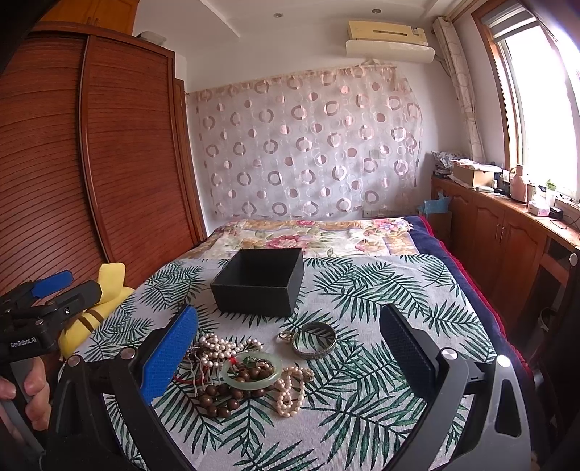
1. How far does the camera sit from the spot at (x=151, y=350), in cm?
about 6.8 cm
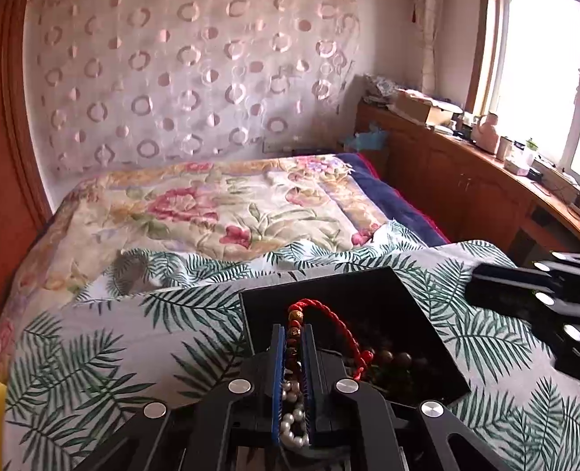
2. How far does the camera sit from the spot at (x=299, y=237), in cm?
about 81.5 cm
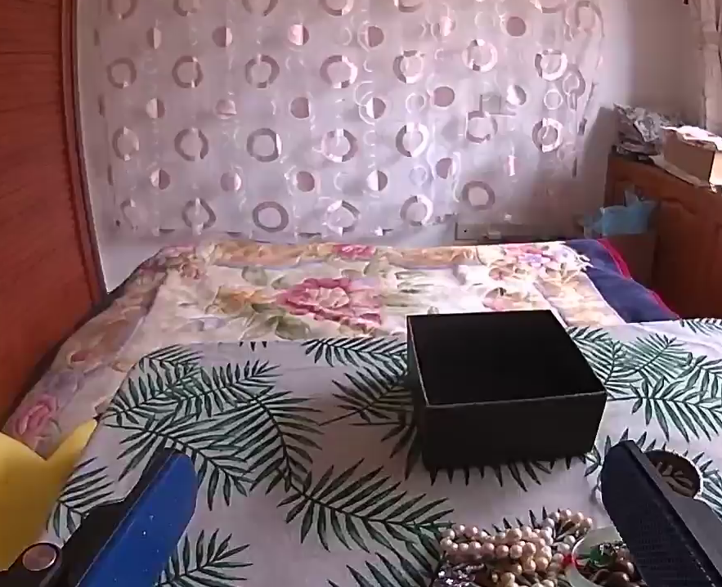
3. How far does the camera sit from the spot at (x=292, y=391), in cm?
about 42.8 cm
